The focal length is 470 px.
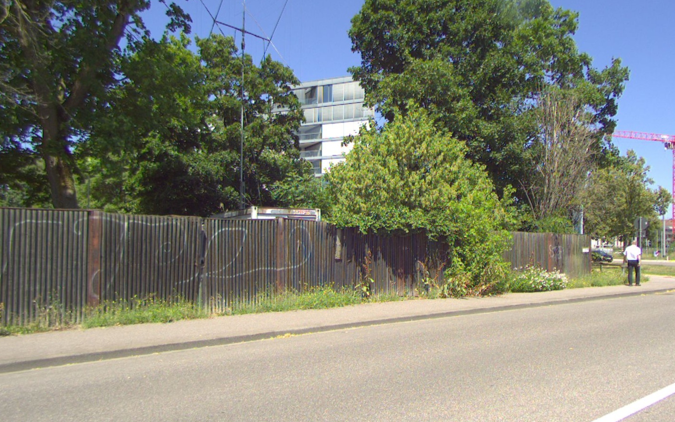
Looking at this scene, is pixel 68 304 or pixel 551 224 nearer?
pixel 68 304

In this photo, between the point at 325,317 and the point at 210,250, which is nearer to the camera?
the point at 325,317

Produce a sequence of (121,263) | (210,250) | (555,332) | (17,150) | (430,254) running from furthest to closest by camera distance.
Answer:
(17,150)
(430,254)
(210,250)
(121,263)
(555,332)

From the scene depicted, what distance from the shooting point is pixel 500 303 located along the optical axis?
12.0 meters

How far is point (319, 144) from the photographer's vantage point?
80.7 meters

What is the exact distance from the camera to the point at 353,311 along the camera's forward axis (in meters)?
9.76

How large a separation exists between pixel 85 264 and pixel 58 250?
495 mm

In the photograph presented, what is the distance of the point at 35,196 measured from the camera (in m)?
19.9

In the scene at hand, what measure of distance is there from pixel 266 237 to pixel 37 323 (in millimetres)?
4735

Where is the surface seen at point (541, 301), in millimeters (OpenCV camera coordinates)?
(5734, 2446, 12963)

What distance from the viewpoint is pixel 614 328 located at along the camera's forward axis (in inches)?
338

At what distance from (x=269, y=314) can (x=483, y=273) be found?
755 centimetres

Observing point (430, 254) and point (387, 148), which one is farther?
point (387, 148)

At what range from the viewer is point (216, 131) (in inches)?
1274

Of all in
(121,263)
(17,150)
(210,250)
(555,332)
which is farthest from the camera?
(17,150)

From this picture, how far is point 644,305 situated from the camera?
12019 millimetres

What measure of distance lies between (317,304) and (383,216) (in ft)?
10.6

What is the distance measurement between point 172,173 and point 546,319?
24.5 metres

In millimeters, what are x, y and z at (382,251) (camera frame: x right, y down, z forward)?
(1254, 1088, 13048)

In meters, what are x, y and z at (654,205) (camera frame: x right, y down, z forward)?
(23.47, -0.39, 34.53)

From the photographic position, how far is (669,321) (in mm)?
9517

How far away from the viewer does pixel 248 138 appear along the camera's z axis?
27942 mm

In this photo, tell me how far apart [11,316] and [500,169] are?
23.6 metres
